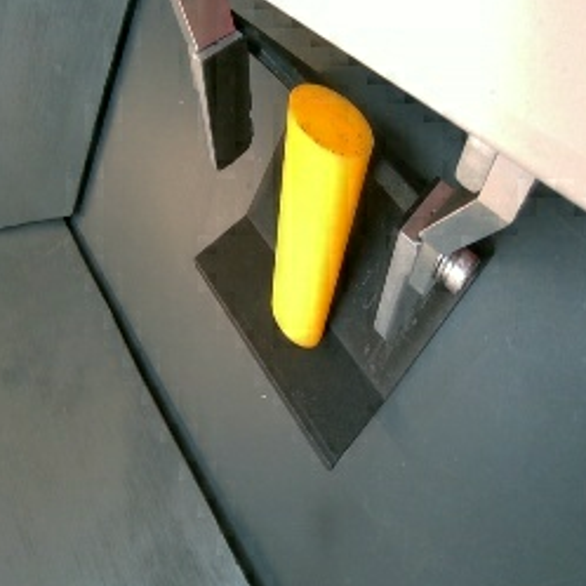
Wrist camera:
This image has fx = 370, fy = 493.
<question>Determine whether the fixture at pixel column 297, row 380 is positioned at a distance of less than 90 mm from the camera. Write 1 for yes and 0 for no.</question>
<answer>0</answer>
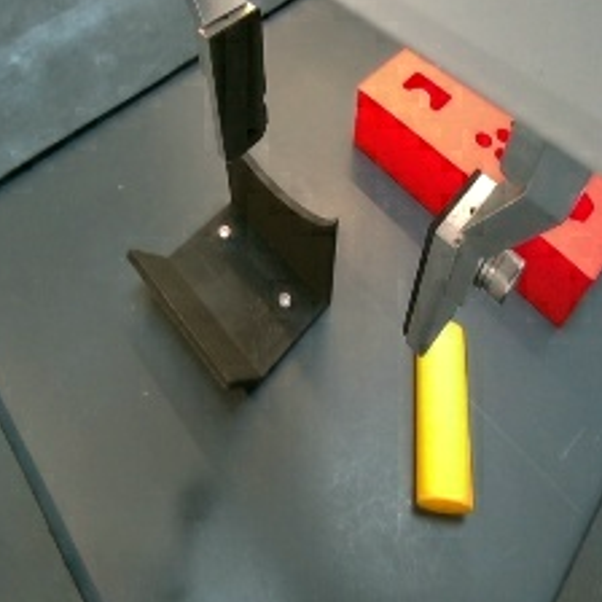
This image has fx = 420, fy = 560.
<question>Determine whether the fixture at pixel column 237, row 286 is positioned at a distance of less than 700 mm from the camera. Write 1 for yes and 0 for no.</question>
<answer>1</answer>
